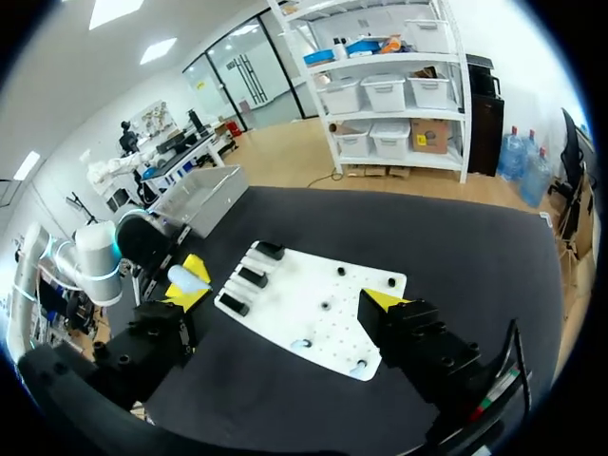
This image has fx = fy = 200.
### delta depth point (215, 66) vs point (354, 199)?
278.8 cm.

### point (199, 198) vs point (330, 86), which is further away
Point (330, 86).

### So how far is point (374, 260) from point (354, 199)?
15.6 cm.

